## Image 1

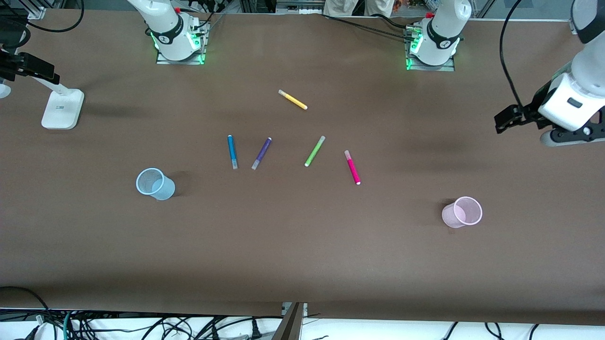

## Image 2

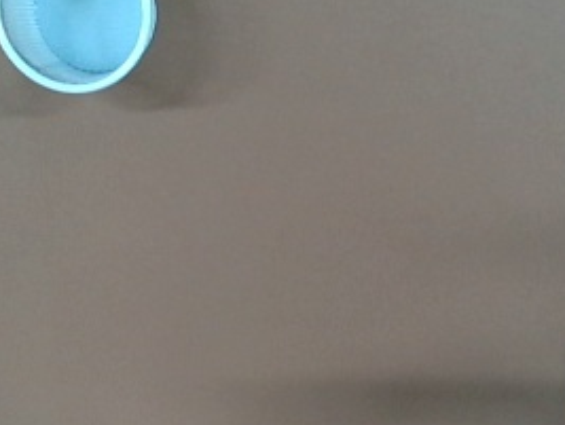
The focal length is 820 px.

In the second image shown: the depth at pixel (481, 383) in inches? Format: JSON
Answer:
{"result_in": 25.5}
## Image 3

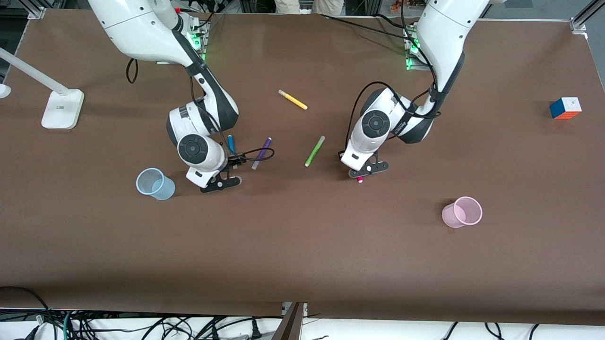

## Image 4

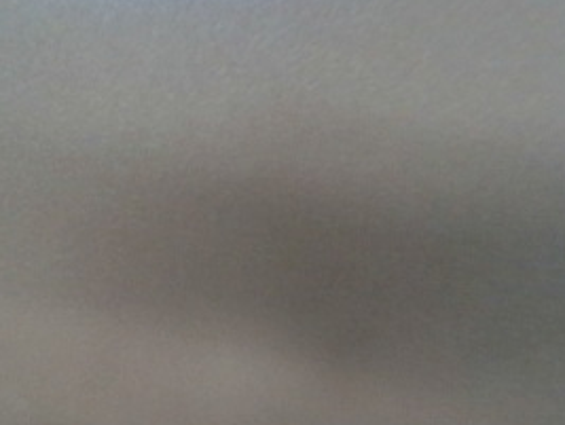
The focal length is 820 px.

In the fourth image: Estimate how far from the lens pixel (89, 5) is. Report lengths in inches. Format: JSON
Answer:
{"result_in": 5.6}
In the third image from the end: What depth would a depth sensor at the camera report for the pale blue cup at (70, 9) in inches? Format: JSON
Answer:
{"result_in": 22.2}
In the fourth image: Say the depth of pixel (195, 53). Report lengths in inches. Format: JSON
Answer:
{"result_in": 5.6}
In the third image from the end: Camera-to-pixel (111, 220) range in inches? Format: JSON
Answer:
{"result_in": 23.6}
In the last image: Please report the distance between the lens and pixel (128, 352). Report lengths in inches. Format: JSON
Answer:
{"result_in": 6.1}
